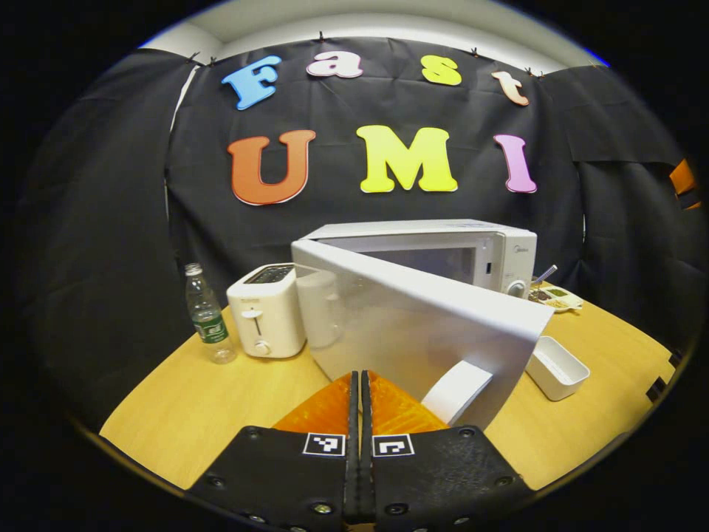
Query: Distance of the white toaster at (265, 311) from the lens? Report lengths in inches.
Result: I'd say 14.8 inches.
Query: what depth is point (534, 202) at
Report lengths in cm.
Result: Approximately 69.8 centimeters.
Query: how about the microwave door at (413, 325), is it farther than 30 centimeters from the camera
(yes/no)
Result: No
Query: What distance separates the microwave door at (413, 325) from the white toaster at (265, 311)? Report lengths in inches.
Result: About 12.0 inches, straight-line.
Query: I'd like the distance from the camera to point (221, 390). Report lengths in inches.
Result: I'd estimate 11.8 inches.
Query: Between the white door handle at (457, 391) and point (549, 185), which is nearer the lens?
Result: The white door handle at (457, 391) is nearer the lens.
